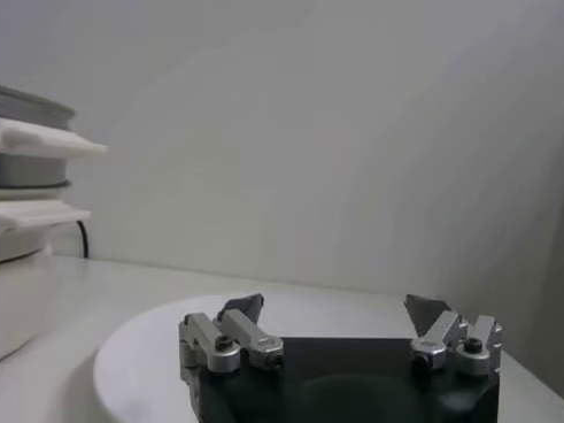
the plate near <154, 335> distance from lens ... 358 mm
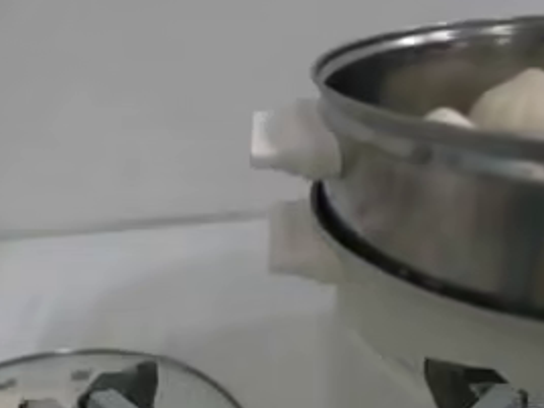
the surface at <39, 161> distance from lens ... 700 mm
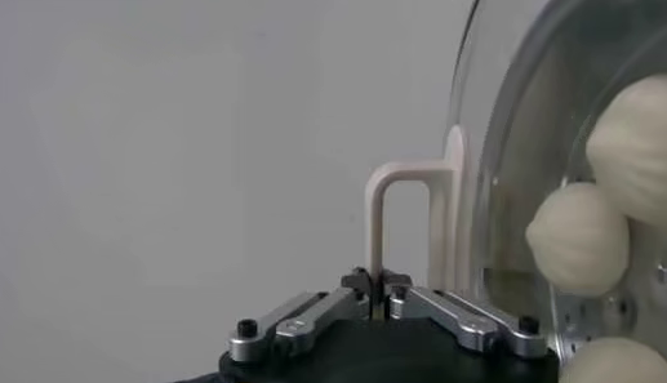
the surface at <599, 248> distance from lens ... 264 mm
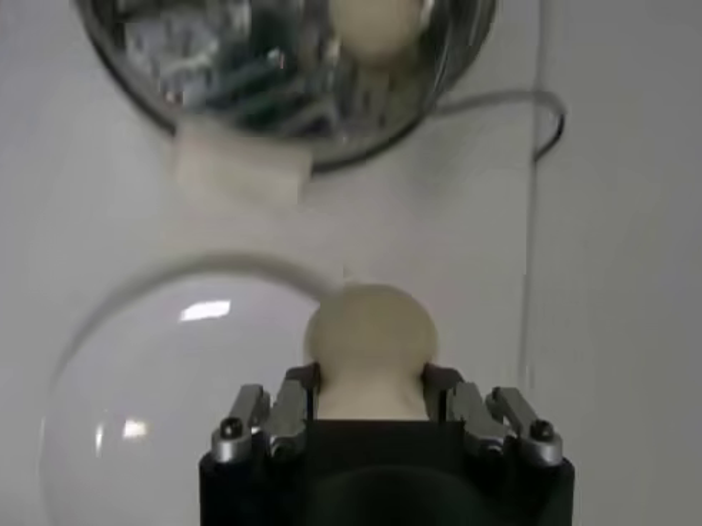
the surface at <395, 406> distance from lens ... 226 mm
